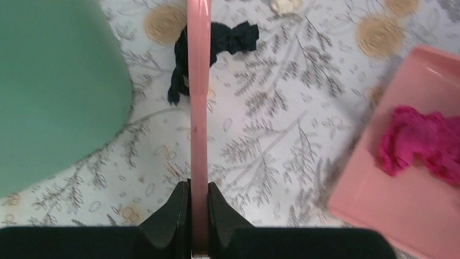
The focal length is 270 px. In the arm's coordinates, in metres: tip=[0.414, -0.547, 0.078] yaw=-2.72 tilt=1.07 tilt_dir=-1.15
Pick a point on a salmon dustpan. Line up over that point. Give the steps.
Salmon dustpan: pixel (408, 206)
Where the gripper would land: (199, 185)
Offset right in the picture ≈ 0.159 m
Offset up in the picture ≈ -0.012 m
Picture right, in the arm's axes = (cos(yaw), sin(yaw)) = (cos(-2.72), sin(-2.72)) = (-0.912, -0.409)
Picture up, in the arm's axes = (-sin(yaw), cos(yaw)) = (0.409, -0.912)
Move = offset right × picture right + offset up × picture up = 0.159 × (-0.912, -0.409) + (-0.012) × (0.409, -0.912) = (-0.150, -0.054) m
Goal = tip + move = (0.414, -0.547) + (-0.150, -0.054) = (0.264, -0.601) m
Distance to move = √((-0.150)² + (-0.054)²) = 0.159 m
Lined up already (within 0.02 m)? 0.159 ≥ 0.02, so no
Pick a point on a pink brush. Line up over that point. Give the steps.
Pink brush: pixel (201, 227)
Where the gripper would land: (199, 185)
Offset right in the picture ≈ 0.002 m
Offset up in the picture ≈ -0.020 m
Picture right, in the arm's axes = (cos(yaw), sin(yaw)) = (cos(-2.72), sin(-2.72)) = (-0.912, -0.409)
Picture up, in the arm's axes = (-sin(yaw), cos(yaw)) = (0.409, -0.912)
Move = offset right × picture right + offset up × picture up = 0.002 × (-0.912, -0.409) + (-0.020) × (0.409, -0.912) = (-0.010, 0.017) m
Goal = tip + move = (0.414, -0.547) + (-0.010, 0.017) = (0.404, -0.530) m
Distance to move = √((-0.010)² + 0.017²) = 0.01972 m
Lined up already (within 0.02 m)? 0.01972 < 0.02, so yes
